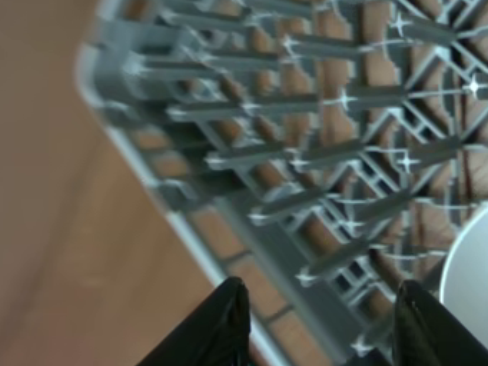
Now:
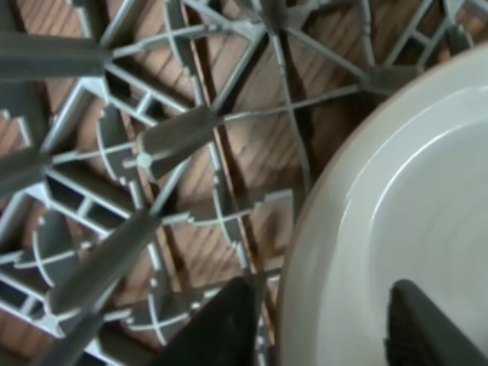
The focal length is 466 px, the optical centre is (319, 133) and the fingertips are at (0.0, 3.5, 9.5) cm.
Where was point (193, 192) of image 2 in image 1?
[439, 187]
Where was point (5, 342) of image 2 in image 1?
[319, 242]
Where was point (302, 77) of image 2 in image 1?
out of view
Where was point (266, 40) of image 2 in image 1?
out of view
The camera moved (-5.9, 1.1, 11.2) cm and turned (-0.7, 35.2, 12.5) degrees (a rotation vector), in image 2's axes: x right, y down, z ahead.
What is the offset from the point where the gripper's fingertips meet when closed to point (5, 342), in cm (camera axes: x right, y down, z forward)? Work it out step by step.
Same point in image 1: (319, 242)
Lens distortion: too large to triangulate
Estimated depth ~ 21.4 cm
Right of the camera ~ -14.6 cm
Down from the camera ~ 9.7 cm
Offset = (right, down, depth) - fingertips = (-14.6, 9.7, 21.4) - (0.0, 3.5, 9.5) = (-14.6, 6.2, 11.9) cm
Is that point where the fingertips would close? no
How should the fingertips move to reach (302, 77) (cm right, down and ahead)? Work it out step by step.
Same point in image 1: out of view, so can't triangulate
Estimated depth ~ 20.6 cm
Right of the camera = (x - centre x) * depth / focal length = (302 - 319) * 20.6 / 466 = -0.8 cm
Down from the camera = (y - centre y) * depth / focal length = (77 - 133) * 20.6 / 466 = -2.5 cm
Offset = (right, down, depth) - fingertips = (-0.8, -2.5, 20.6) - (0.0, 3.5, 9.5) = (-0.8, -6.0, 11.1) cm
Is that point where the fingertips would close? no
